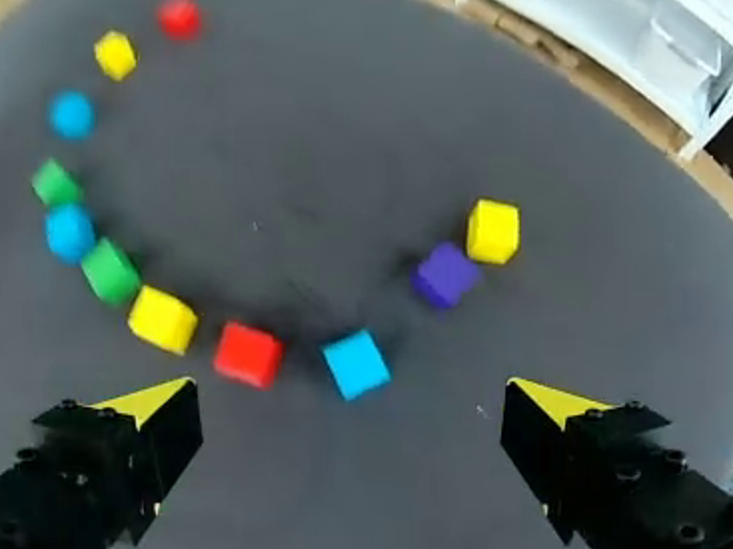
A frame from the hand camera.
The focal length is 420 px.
Measured across, the blue cube near (356,366) comes to 1.3 inches.
The estimated distance from the blue cube near (356,366) to the purple cube near (446,276) is 3.2 inches.
The picture puts the purple cube near (446,276) at a depth of 10.6 inches.
